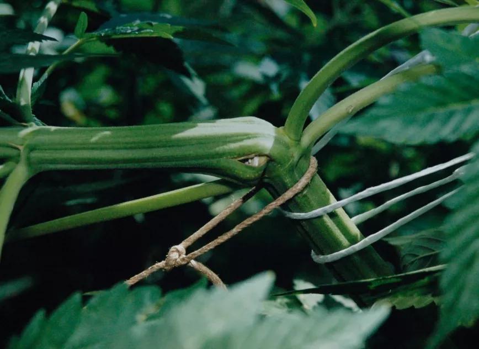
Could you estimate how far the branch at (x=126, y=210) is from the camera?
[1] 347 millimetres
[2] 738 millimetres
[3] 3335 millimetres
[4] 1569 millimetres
1
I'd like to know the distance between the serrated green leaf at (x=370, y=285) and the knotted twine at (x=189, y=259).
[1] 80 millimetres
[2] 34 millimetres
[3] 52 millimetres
1
